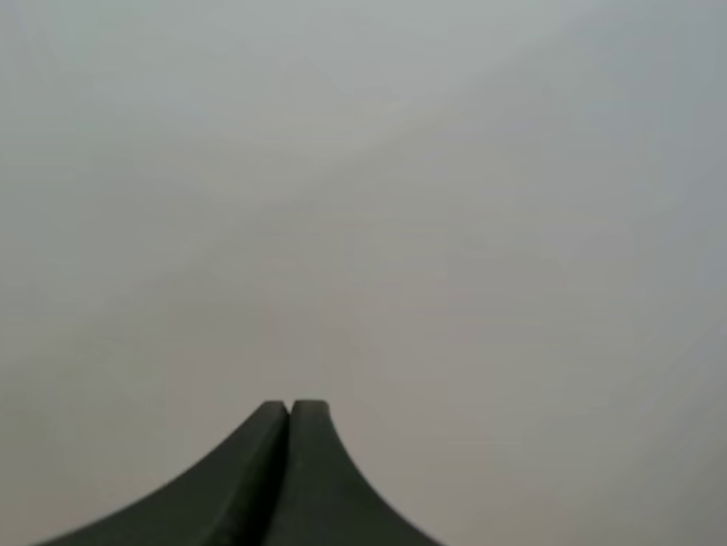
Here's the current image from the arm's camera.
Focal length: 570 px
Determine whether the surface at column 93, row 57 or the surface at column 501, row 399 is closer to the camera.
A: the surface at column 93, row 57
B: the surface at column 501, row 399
A
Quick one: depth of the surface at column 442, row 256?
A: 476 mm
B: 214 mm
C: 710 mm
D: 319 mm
D
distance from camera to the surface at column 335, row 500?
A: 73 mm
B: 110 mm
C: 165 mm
A
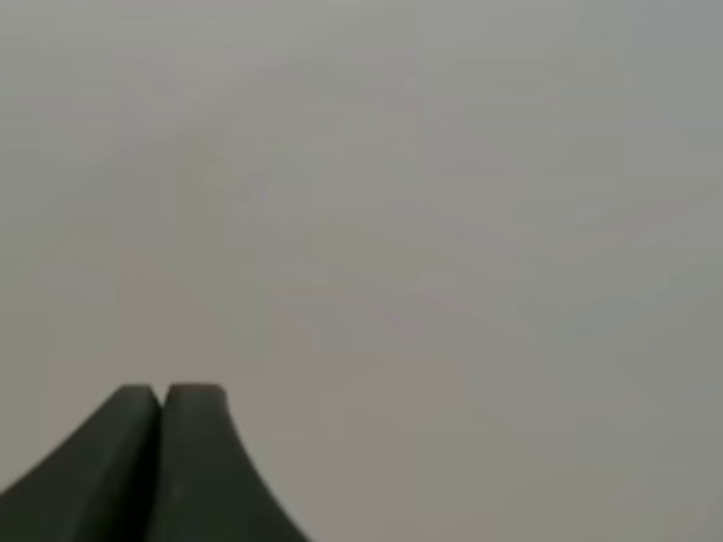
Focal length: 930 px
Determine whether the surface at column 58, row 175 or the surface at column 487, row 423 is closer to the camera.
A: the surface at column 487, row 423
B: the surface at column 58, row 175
B
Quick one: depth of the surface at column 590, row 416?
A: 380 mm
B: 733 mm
A
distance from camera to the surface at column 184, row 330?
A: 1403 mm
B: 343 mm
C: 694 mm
B
